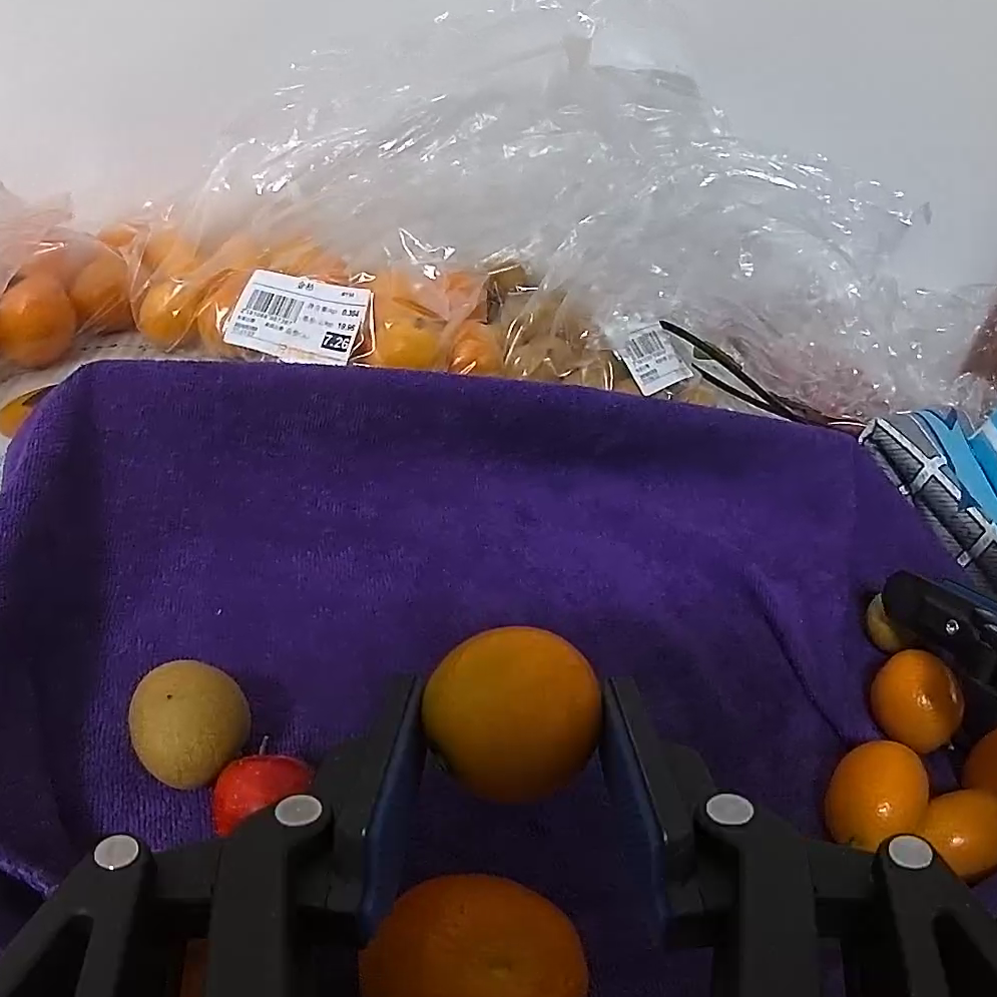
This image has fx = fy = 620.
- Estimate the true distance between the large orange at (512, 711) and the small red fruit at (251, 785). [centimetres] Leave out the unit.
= 5.1
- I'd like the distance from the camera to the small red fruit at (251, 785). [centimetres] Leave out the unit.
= 10.1
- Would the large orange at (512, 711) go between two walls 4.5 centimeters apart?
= yes
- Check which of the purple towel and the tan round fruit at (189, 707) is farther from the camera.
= purple towel
